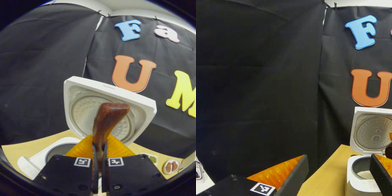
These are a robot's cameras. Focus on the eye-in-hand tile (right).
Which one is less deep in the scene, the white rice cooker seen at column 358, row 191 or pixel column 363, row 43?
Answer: The white rice cooker seen at column 358, row 191
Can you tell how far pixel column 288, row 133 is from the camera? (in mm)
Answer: 859 millimeters
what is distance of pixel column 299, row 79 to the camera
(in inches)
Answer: 34.4 inches
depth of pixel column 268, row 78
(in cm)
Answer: 73.7 centimeters
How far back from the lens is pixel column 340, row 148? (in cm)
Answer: 79.0 centimeters
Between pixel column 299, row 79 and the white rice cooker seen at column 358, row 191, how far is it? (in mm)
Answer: 763 millimeters
